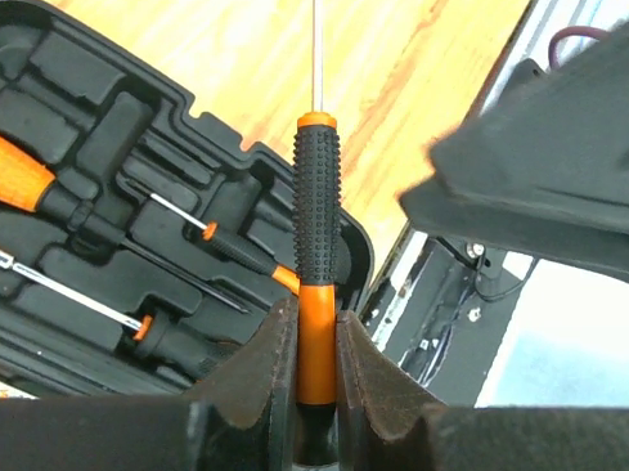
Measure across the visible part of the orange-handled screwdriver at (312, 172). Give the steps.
True size ≈ 1.2 cm
Opposite edges: (295, 172), (338, 172)
Size in the image = 338 - 295 = 43 px
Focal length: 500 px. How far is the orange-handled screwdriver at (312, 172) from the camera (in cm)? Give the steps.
Distance = focal length · true size / size in the image = 500 · 1.2 / 43 = 14.0 cm
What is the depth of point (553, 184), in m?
0.095
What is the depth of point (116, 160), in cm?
27.2
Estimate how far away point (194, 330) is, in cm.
28.1
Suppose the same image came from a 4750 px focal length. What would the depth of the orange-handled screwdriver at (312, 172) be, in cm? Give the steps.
Distance = focal length · true size / size in the image = 4750 · 1.2 / 43 = 132.6 cm
